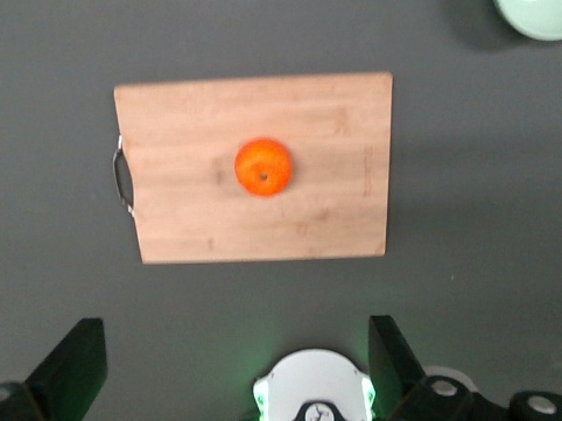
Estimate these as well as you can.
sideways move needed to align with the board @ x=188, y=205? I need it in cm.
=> Probably 9.2cm left.
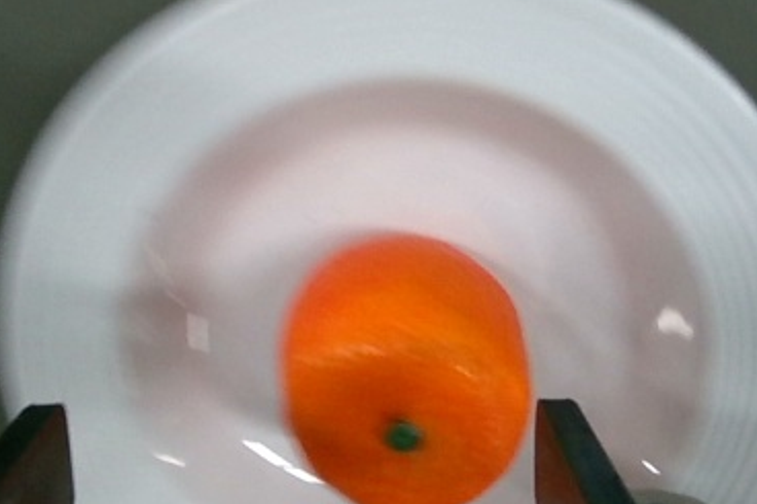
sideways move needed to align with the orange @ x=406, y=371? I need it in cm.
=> Probably 2.2cm right.
